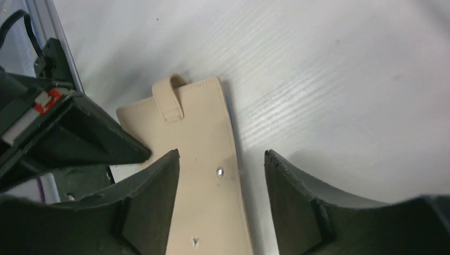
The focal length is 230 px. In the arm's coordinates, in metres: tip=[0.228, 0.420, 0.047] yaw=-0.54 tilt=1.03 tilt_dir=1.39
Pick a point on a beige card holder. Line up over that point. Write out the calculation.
Beige card holder: at (179, 119)
Where the gripper would land: (248, 150)
Error right in the image ≈ -0.063 m
Error up in the image ≈ 0.027 m
Image right, in the arm's axes = (cos(yaw), sin(yaw)) = (cos(-0.54), sin(-0.54)) = (0.858, -0.514)
Image up, in the arm's axes = (-sin(yaw), cos(yaw)) = (0.514, 0.858)
Move = error right × image right + error up × image up = -0.063 × (0.858, -0.514) + 0.027 × (0.514, 0.858) = (-0.040, 0.056) m
Target = tip + move = (0.228, 0.420) + (-0.040, 0.056) = (0.188, 0.476) m
Length of the move = √((-0.040)² + 0.056²) = 0.069 m
Lined up before the move (within 0.02 m)? 0.069 ≥ 0.02, so no
